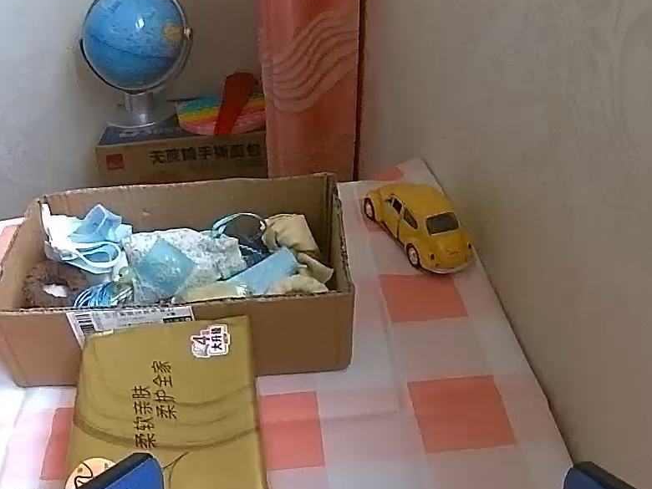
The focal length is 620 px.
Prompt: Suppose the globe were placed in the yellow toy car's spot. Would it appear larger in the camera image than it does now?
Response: yes

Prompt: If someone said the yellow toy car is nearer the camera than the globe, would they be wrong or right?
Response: right

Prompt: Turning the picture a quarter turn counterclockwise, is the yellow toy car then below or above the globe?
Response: above

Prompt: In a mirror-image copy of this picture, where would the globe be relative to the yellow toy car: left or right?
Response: right

